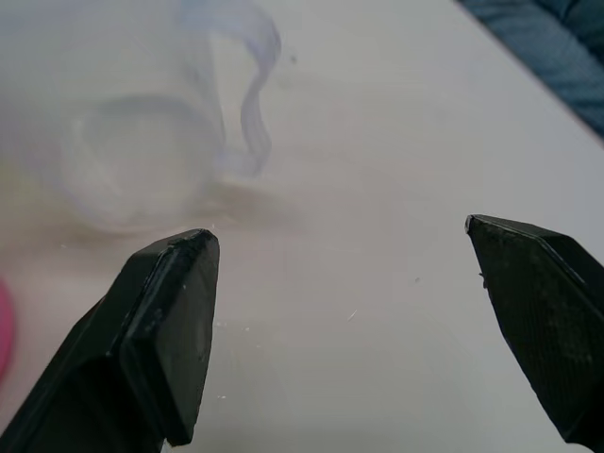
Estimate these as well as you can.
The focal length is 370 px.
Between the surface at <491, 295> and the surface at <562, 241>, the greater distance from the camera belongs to the surface at <491, 295>.
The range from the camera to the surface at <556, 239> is 71mm.
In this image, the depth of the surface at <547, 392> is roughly 70mm.
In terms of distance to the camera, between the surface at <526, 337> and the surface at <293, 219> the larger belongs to the surface at <293, 219>.
